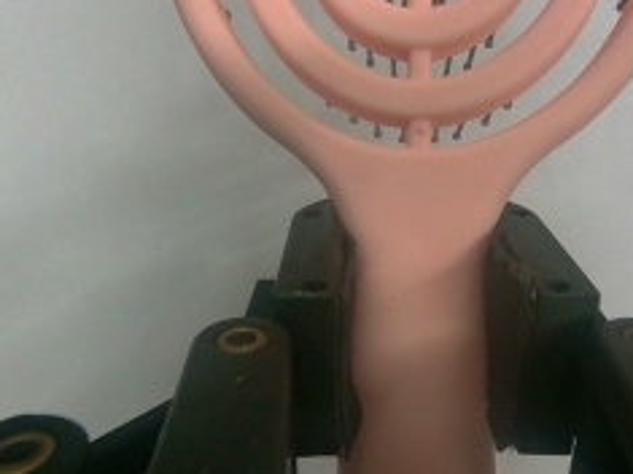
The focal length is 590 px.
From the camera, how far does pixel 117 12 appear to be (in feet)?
0.628

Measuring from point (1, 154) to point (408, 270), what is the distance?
15.3 centimetres

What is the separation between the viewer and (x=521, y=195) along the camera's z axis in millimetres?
165

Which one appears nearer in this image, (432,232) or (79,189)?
(432,232)

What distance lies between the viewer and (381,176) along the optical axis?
0.248 feet

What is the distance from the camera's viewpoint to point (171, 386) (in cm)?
16.0

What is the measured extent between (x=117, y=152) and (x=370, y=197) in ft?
0.407

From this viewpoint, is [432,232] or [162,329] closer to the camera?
[432,232]

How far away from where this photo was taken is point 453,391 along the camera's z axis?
0.076 meters

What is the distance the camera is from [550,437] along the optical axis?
0.067 meters

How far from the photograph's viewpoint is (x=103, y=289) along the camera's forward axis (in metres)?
0.169

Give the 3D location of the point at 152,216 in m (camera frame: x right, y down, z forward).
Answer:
(-0.047, -0.006, 0.173)

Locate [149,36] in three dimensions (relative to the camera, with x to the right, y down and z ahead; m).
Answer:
(-0.053, -0.064, 0.188)

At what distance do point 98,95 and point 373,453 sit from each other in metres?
0.149

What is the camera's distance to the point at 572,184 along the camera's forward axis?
0.165 m

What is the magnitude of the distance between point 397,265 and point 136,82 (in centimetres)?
13.7

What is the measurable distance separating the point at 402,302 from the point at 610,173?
11.8 cm

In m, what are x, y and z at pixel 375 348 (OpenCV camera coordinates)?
(0.008, 0.015, 0.078)

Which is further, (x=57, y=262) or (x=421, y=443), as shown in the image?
(x=57, y=262)

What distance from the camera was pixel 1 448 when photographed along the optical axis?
63 millimetres
